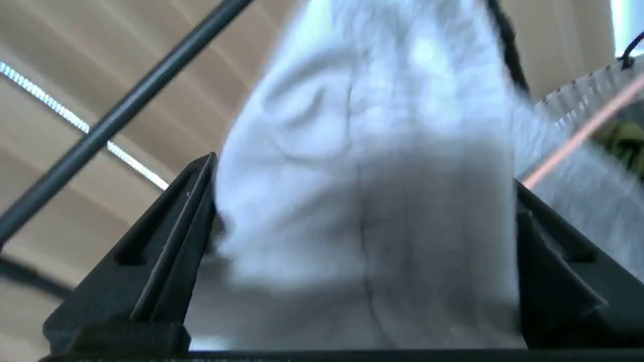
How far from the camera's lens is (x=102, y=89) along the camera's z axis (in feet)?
1.871

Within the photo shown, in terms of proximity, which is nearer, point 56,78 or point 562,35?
point 56,78

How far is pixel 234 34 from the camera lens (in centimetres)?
62.6

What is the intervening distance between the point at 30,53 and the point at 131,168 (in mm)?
223

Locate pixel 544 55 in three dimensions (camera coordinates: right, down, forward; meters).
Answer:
(0.714, -0.388, 1.030)

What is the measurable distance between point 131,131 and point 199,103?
0.133 metres

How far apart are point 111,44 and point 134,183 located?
246mm

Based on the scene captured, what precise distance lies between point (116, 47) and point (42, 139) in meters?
0.198

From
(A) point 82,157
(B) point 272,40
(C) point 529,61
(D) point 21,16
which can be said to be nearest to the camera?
(A) point 82,157

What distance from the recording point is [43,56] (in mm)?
515

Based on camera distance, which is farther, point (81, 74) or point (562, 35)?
point (562, 35)

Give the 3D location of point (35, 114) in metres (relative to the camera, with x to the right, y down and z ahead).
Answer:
(-0.458, -0.104, 0.528)

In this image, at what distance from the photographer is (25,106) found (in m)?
0.518

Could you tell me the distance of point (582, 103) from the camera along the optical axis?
2.662ft

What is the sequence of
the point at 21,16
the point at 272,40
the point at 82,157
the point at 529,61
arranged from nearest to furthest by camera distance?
the point at 82,157 < the point at 21,16 < the point at 272,40 < the point at 529,61

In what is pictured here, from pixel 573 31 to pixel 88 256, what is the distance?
4.866 feet

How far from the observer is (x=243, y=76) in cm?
66.2

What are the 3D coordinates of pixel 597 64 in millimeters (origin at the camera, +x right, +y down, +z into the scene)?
(986, -402, 1154)

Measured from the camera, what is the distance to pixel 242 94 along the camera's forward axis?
0.671 m

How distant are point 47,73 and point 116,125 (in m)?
0.295

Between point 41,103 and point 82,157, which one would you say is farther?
point 41,103

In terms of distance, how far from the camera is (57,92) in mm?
532

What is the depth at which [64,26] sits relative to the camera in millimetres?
521
